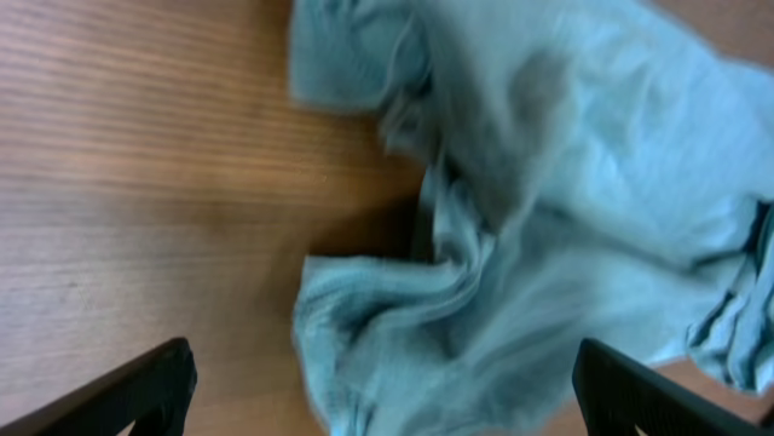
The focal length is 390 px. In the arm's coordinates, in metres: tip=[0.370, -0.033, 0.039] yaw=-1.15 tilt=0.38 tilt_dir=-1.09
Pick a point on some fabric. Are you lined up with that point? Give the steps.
Fabric: pixel (587, 131)
Going straight down, the gripper lands at: (342, 277)
Gap right in the picture ≈ 0.095 m
Gap up in the picture ≈ 0.040 m
Picture right, in the arm's axes = (cos(yaw), sin(yaw)) = (cos(-1.15), sin(-1.15)) = (0.408, -0.913)
Picture up, in the arm's axes = (-sin(yaw), cos(yaw)) = (0.913, 0.408)
Move = gap right × picture right + gap up × picture up = 0.095 × (0.408, -0.913) + 0.040 × (0.913, 0.408) = (0.075, -0.070) m
New position = tip + move = (0.370, -0.033) + (0.075, -0.070) = (0.445, -0.103) m
Length of the move = √(0.075² + (-0.070)²) = 0.103 m
Lined up (within 0.02 m)? 0.103 ≥ 0.02, so no
